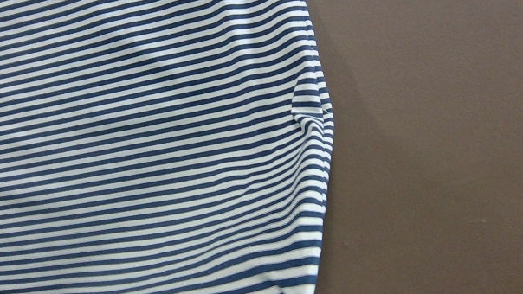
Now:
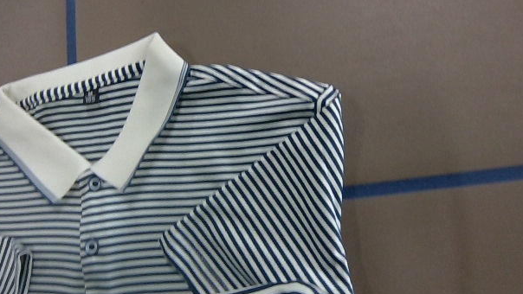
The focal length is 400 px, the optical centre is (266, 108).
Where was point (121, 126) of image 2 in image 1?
out of view
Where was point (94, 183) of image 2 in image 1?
out of view
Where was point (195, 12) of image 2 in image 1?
out of view
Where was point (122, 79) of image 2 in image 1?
out of view
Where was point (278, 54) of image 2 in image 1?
out of view
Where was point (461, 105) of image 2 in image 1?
out of view
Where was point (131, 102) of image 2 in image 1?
out of view
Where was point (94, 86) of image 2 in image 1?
out of view
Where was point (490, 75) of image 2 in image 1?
out of view
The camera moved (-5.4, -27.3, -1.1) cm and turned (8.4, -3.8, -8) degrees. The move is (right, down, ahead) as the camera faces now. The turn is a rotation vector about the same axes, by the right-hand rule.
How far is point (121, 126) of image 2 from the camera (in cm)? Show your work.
Same point in image 1: out of view, so can't triangulate
Depth ~ 34.1 cm
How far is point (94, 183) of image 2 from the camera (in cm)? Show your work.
Same point in image 1: out of view, so can't triangulate
Depth ~ 33.2 cm
